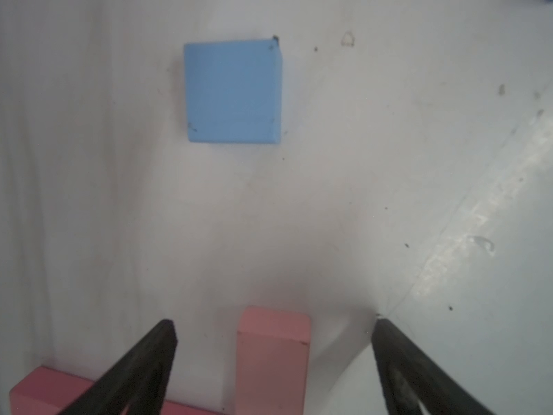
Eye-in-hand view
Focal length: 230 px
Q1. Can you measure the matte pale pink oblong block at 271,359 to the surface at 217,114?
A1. About 8.8 centimeters.

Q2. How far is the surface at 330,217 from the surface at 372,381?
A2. About 7.4 centimeters.

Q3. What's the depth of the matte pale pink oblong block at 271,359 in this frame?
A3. About 9.3 centimeters.

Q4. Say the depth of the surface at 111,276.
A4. About 11.3 centimeters.

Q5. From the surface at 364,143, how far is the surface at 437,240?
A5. About 4.4 centimeters.

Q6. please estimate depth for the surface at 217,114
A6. About 7.5 centimeters.

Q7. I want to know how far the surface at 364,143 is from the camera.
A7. About 8.4 centimeters.

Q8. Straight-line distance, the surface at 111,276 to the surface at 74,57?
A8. About 9.0 centimeters.

